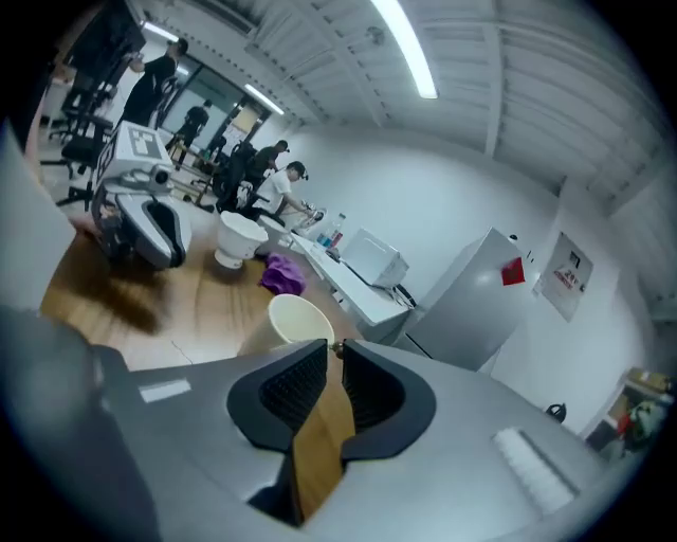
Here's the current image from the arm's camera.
[INFO] the surface at x=406, y=286 range from camera: 139 centimetres
[INFO] true distance the surface at x=316, y=282 to the surface at x=406, y=286: 111 centimetres
[INFO] dist the surface at x=414, y=181 to the surface at x=213, y=200: 292 centimetres
